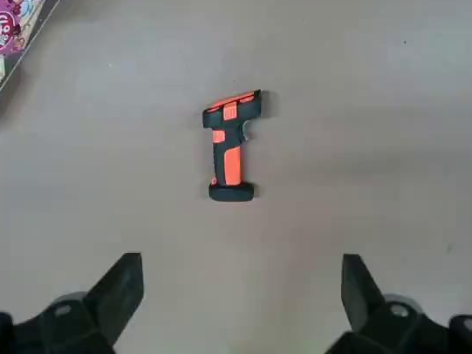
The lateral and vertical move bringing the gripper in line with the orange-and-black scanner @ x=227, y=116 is 6 cm to the left and 5 cm up.
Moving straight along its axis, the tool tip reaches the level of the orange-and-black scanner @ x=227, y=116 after 40 cm.
